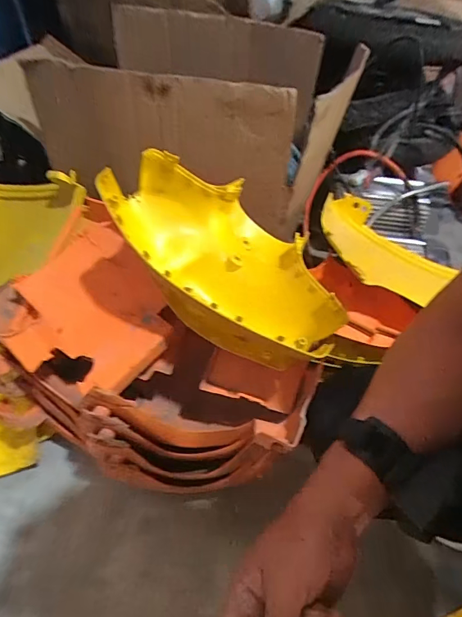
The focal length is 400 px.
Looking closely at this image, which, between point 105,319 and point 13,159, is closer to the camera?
point 105,319

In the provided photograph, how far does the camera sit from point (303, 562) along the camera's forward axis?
0.917 ft

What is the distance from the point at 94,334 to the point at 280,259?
276 millimetres

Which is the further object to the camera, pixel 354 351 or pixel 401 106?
pixel 401 106

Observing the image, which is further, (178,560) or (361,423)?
(178,560)

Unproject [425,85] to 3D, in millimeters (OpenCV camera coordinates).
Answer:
(443, -509, 911)

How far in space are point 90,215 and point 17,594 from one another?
574 mm

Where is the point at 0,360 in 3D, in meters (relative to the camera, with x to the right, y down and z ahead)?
(-0.328, 0.073, 0.569)

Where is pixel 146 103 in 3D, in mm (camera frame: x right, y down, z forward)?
(-125, -302, 590)

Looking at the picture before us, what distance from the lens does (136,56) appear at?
0.864 metres

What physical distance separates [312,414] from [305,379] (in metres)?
0.096

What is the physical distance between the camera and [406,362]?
361mm

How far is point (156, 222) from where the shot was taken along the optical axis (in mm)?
508

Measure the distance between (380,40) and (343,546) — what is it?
0.936 meters

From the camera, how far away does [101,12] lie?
0.786 meters

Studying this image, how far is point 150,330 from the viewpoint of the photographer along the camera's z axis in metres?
0.533

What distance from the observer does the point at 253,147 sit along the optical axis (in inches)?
25.25

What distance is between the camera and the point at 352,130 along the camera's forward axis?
0.820 meters

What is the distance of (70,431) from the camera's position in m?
0.641

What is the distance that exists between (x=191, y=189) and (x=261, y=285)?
0.492ft

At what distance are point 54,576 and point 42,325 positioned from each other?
38.5 cm

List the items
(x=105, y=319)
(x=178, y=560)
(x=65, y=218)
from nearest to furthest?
(x=105, y=319), (x=178, y=560), (x=65, y=218)

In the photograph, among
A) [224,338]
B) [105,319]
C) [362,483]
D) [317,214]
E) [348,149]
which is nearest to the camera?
[362,483]
